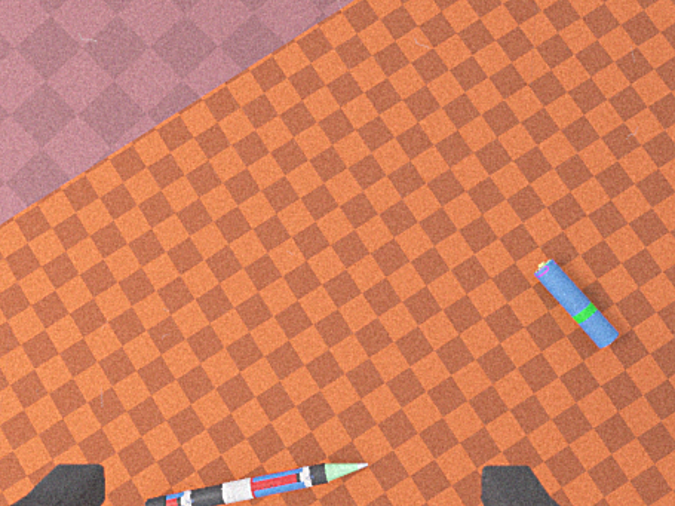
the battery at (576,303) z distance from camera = 292 mm
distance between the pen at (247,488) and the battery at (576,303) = 165 mm
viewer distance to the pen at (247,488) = 290 mm
